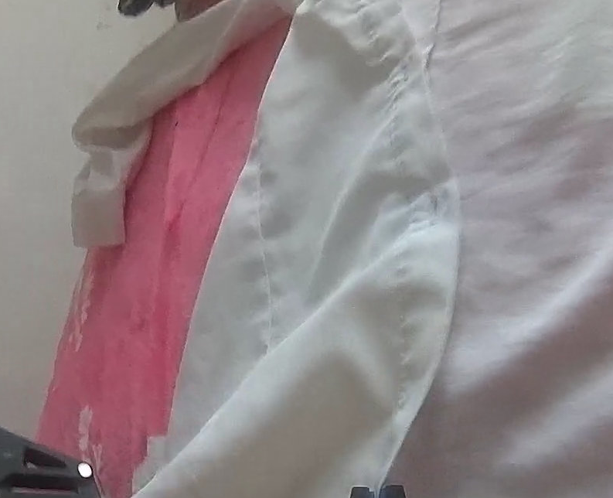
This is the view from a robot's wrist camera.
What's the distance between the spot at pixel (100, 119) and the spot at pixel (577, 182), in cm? Roughly 42.2 cm in a straight line.
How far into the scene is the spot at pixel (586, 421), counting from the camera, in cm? Roughly 12.6 cm from the viewpoint.
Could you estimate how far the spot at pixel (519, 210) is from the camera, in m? Around 0.163 m.
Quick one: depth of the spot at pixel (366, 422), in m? 0.171 m from the camera.
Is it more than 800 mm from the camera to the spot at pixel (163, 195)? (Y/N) N.
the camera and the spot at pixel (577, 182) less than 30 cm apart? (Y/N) Y.
